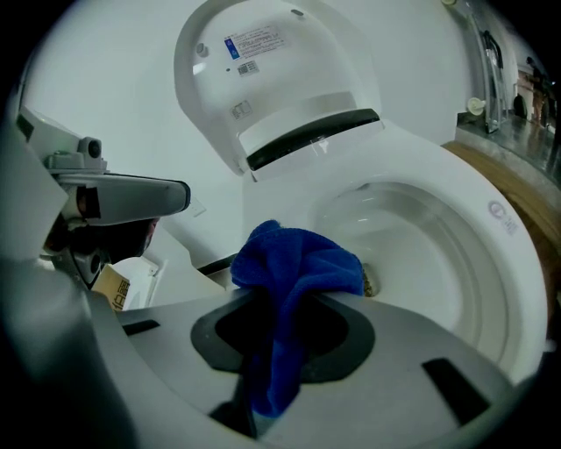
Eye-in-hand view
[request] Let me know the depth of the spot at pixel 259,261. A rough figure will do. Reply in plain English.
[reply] The estimated depth of the spot at pixel 259,261 from the camera is 4 inches.
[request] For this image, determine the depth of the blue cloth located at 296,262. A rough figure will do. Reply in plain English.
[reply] Looking through the camera, the blue cloth located at 296,262 is about 4 inches away.
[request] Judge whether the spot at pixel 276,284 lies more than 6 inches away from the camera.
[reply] No.
